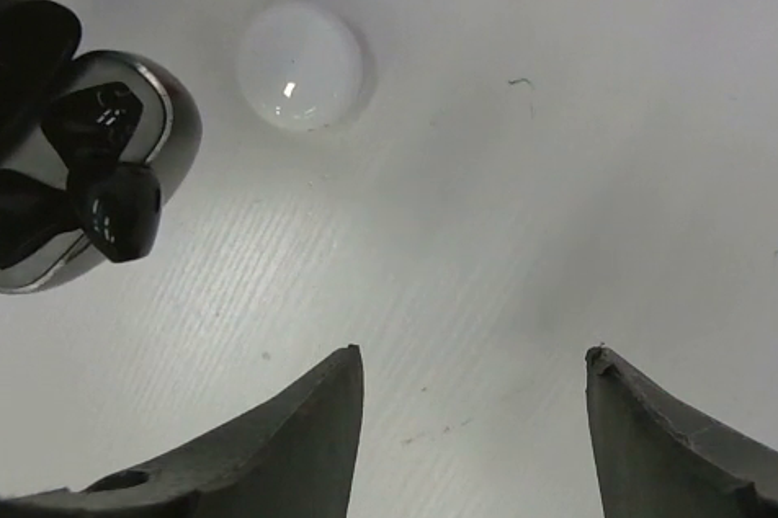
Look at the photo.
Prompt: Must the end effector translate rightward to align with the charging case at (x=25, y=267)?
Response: No

